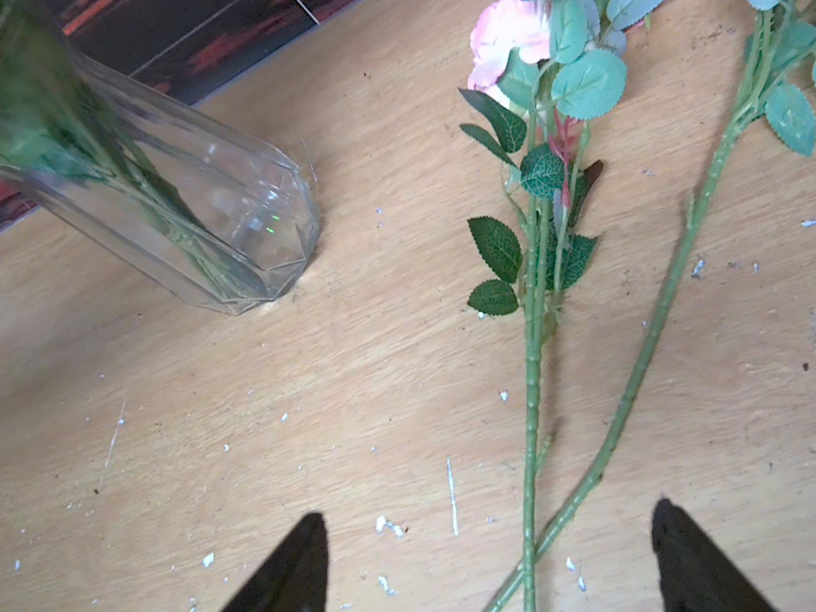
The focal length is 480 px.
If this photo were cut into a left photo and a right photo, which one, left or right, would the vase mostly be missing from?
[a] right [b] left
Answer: a
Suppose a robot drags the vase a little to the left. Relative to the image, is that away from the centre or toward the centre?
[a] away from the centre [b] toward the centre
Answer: a
